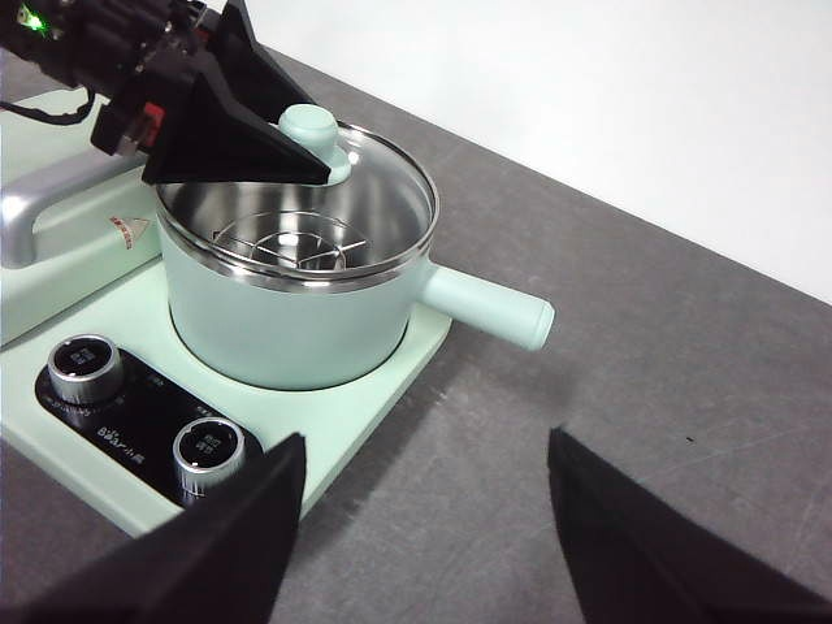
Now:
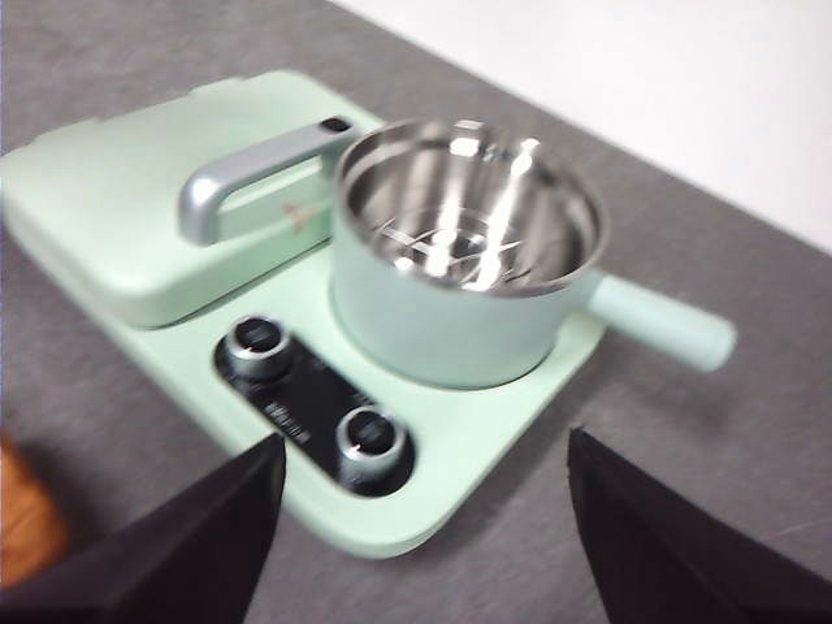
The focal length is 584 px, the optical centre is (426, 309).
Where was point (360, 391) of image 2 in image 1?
[202, 403]
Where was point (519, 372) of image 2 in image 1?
[370, 365]
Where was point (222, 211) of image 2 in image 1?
[39, 229]
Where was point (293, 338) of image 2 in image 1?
[126, 356]
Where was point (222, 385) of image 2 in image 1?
[48, 415]
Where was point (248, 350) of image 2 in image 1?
[73, 374]
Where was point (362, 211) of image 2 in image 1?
[191, 220]
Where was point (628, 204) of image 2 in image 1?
[483, 197]
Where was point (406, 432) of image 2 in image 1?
[247, 439]
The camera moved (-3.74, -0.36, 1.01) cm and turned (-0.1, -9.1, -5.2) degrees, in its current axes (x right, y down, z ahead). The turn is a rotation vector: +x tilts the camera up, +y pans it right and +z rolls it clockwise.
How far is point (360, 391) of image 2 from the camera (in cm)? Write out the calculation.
Same point in image 1: (202, 403)
Lens distortion: small
Corrected for the turn = (202, 403) rotated by (0.1, 9.1, 5.2) degrees = (296, 382)
Parallax in x = 296 - 360 = -64 px
Pixels from centre = 296 - 426 = -130 px
Depth = (focal length * move right - pixels from centre * move ahead) / parallax = (584 * (-3.74) - (-130) * 1.01) / (-64) = (-2184.16 - (-131.3)) / (-64) = -2052.86 / (-64) = 32.1 cm
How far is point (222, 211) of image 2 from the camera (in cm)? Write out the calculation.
Same point in image 1: (39, 229)
Lens distortion: small
Corrected for the turn = (39, 229) rotated by (0.1, 9.1, 5.2) degrees = (168, 207)
Parallax in x = 168 - 222 = -54 px
Pixels from centre = 168 - 426 = -258 px
Depth = (focal length * move right - pixels from centre * move ahead) / parallax = (584 * (-3.74) - (-258) * 1.01) / (-54) = (-2184.16 - (-260.58)) / (-54) = -1923.58 / (-54) = 35.6 cm
